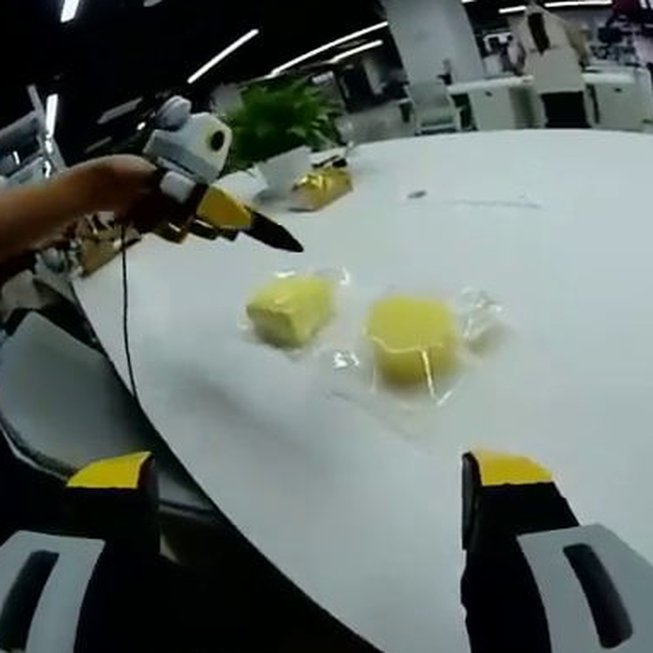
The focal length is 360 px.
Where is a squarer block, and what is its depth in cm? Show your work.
Pixel: (290, 307)
Edge pixels: (246, 312), (333, 312)
Size in pixels = 333 − 246 = 87 px
Physical size ≈ 10.3 cm
Distance = focal length × physical size / size in pixels = 360 × 10.3 / 87 = 42.6 cm
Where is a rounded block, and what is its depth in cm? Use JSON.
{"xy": [413, 336], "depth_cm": 29.0}
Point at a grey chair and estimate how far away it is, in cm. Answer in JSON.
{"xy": [67, 392], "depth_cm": 35.8}
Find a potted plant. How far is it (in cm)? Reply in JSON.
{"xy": [280, 120], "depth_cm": 85.3}
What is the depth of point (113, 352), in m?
0.58
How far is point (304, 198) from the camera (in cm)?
81.1
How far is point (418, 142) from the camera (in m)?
1.09
